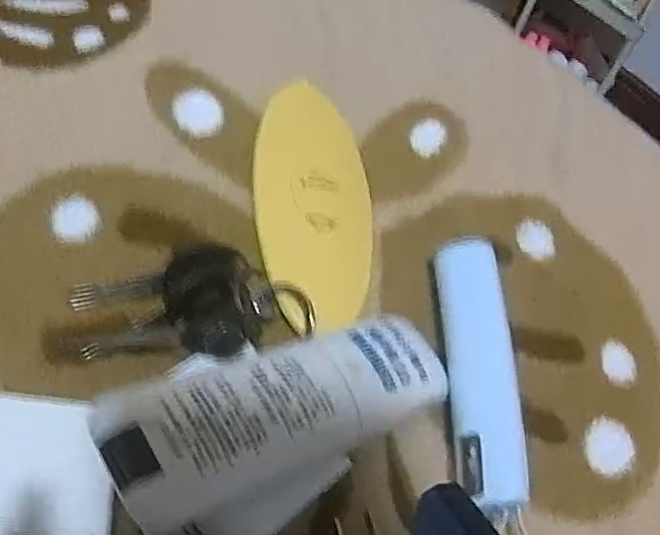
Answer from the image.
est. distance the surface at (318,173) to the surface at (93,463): 15.9 cm
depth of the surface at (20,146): 24.8 cm
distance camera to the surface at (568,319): 28.2 cm
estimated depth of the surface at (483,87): 36.7 cm
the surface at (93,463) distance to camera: 18.1 cm
